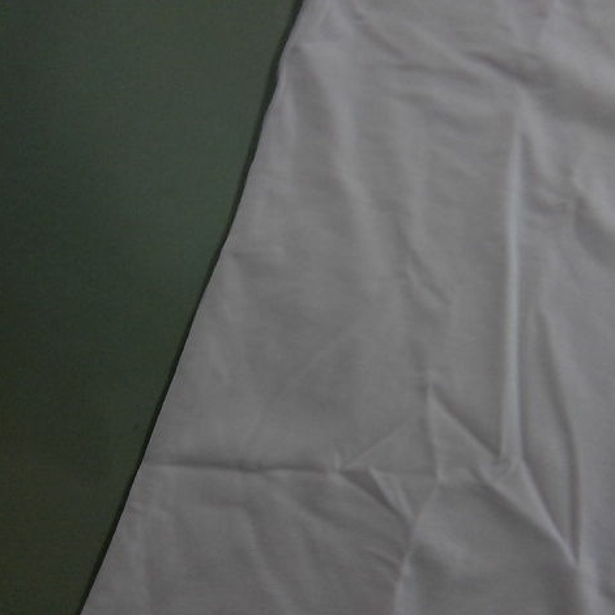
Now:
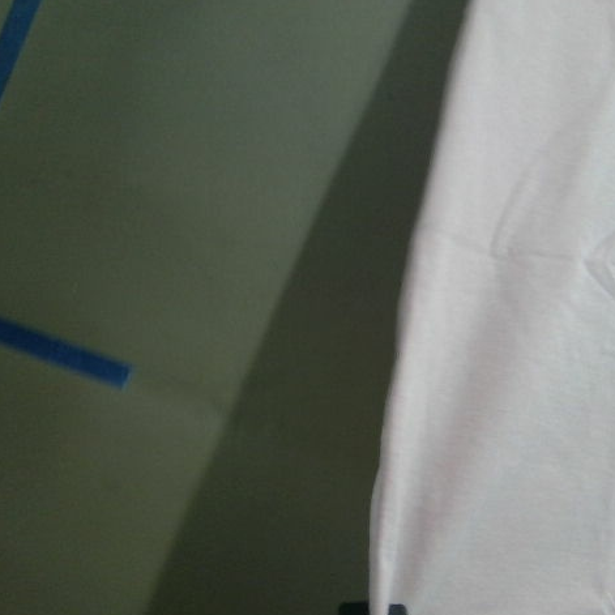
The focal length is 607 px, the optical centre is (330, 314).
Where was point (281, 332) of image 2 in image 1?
out of view
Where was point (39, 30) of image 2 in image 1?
out of view
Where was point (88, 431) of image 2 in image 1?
out of view
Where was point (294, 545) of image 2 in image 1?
out of view
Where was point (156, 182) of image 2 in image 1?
out of view
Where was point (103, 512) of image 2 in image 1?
out of view
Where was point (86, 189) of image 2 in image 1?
out of view
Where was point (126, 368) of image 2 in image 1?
out of view
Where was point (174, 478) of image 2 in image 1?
out of view
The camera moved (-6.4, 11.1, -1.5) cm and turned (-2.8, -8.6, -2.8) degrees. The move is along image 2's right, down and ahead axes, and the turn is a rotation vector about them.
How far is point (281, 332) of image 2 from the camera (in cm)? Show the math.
Match in image 1: out of view, so can't triangulate
Depth by eye ≈ 24.1 cm
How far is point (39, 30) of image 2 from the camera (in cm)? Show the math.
Match in image 1: out of view, so can't triangulate
Depth by eye ≈ 24.0 cm
